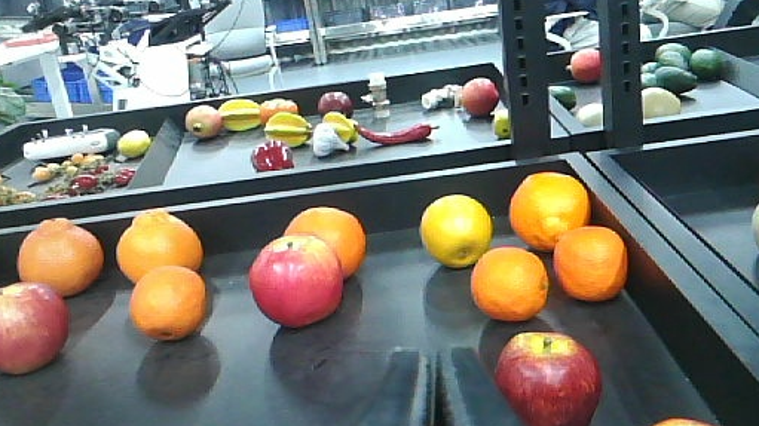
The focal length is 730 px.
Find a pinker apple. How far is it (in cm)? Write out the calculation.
Pixel: (12, 327)
Endpoints: (14, 284), (14, 373)
Size in pixels = 373 - 284 = 89 px
Actual size: about 8.8 cm
Distance from the camera = focal length * actual size / size in pixels = 730 * 8.8 / 89 = 72.2 cm
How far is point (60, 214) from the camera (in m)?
1.069
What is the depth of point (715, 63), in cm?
155.0
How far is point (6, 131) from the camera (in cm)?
167.2
